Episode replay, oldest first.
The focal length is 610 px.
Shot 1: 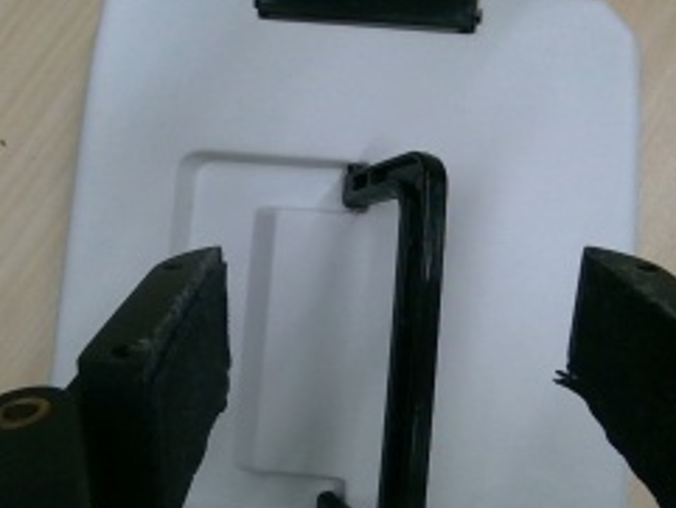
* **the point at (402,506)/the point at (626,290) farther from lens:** The point at (402,506).
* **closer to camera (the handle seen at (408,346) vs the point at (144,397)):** The point at (144,397).
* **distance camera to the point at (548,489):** 18 centimeters.
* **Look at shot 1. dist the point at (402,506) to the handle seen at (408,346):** 4 centimeters.
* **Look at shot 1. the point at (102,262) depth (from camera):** 19 centimeters.
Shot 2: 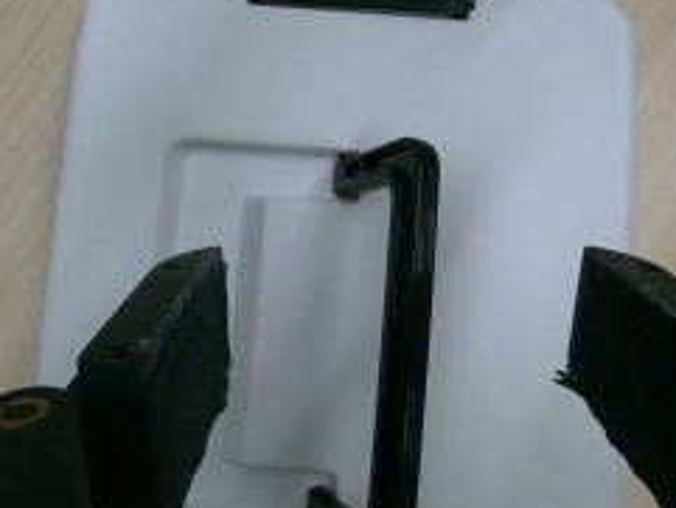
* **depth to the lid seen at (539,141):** 18 centimeters.
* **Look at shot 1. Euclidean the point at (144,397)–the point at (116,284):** 13 centimeters.
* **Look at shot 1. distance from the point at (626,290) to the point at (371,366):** 11 centimeters.
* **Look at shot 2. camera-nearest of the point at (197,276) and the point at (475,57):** The point at (197,276).
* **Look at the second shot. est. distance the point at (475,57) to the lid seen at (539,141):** 3 centimeters.
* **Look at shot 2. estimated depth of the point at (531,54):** 19 centimeters.
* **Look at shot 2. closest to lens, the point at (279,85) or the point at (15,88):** The point at (279,85).
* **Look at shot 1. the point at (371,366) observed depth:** 18 centimeters.
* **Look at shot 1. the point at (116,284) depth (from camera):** 19 centimeters.
